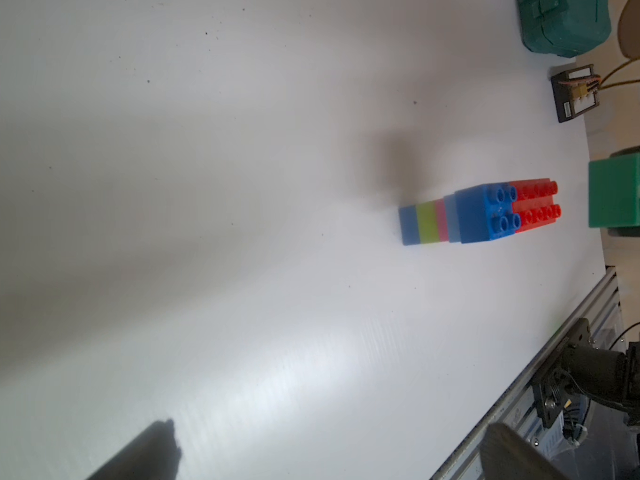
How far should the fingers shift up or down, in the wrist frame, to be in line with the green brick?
0.046 m up

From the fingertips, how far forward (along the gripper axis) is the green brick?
0.094 m

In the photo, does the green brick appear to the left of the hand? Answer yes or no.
no

